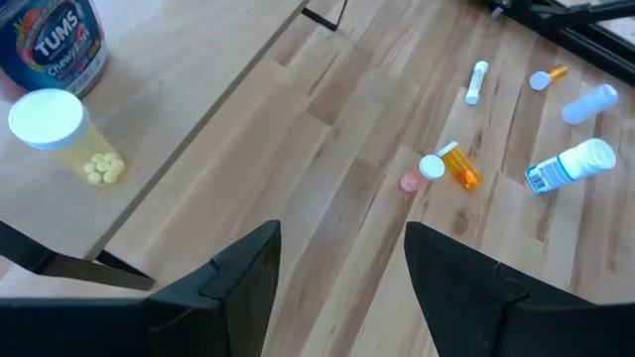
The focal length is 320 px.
quick check: the surface at (619, 37) or the surface at (153, 95) closer to cam?
1) the surface at (153, 95)
2) the surface at (619, 37)
Answer: 1
i need the depth for the surface at (425, 247)
1) 14.6 centimetres
2) 9.0 centimetres
3) 23.7 centimetres
Answer: 2
Between the surface at (52, 252) and the surface at (298, 288), what's closest to the camera?
1) the surface at (298, 288)
2) the surface at (52, 252)
Answer: 2
